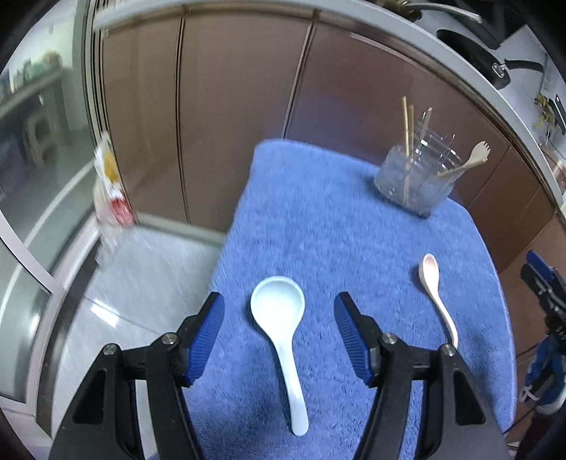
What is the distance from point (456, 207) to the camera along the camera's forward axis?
1.414ft

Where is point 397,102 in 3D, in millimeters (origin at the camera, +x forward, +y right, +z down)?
(320, 230, -267)

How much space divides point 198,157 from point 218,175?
0.229 feet

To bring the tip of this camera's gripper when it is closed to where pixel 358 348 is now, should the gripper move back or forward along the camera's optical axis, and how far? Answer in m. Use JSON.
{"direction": "back", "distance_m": 0.054}

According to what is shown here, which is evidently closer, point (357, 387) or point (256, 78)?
point (357, 387)

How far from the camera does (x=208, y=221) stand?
2.229ft

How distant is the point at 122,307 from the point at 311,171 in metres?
0.697

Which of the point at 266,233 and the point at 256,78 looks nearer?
the point at 266,233

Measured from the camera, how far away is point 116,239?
66.2 centimetres

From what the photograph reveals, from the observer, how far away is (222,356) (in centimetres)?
16.5

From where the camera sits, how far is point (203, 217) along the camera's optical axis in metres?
0.667

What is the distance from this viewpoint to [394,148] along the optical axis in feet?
0.996

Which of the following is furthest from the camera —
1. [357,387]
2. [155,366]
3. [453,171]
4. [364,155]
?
[364,155]

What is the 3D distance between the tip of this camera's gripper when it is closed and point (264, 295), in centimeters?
6.3

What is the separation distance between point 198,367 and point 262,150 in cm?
37.3

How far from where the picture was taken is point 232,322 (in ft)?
0.614

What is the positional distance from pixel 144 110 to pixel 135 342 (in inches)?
25.83

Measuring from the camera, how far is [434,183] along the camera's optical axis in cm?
29.3

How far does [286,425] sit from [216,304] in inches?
5.27

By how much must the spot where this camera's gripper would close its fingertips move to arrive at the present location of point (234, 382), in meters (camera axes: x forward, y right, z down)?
(0.021, -0.039, 0.088)

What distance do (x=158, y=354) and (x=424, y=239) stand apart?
39.4cm

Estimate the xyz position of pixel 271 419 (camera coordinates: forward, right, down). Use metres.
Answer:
(0.136, -0.007, 0.152)

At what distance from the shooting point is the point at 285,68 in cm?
31.2

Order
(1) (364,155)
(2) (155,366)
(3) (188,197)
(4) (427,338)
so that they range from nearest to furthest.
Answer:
(2) (155,366) < (4) (427,338) < (1) (364,155) < (3) (188,197)

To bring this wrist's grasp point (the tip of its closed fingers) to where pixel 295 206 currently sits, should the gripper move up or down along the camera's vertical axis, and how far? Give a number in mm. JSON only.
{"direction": "up", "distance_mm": 80}

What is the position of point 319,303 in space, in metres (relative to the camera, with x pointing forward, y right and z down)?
(0.217, 0.041, 0.068)

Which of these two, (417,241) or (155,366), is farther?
(417,241)
